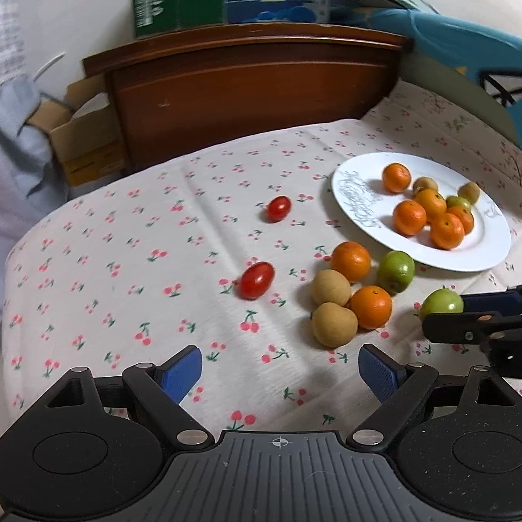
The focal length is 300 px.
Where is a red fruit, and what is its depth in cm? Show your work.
Location: (279, 207)
Edges: (268, 219), (289, 198)
Span in pixels = √((289 − 268)² + (219 − 198)²) = 30 px
Real span ≈ 2.8 cm
Distance = focal length × real span ÷ span in pixels = 300 × 2.8 ÷ 30 = 28.0 cm
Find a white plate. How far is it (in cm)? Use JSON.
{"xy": [361, 196], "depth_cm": 29.1}
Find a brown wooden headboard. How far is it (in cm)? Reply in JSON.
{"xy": [194, 89], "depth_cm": 33.3}
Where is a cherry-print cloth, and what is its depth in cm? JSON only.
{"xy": [129, 274], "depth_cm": 23.0}
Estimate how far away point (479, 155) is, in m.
0.33
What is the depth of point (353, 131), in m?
0.41
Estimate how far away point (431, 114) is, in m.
0.37
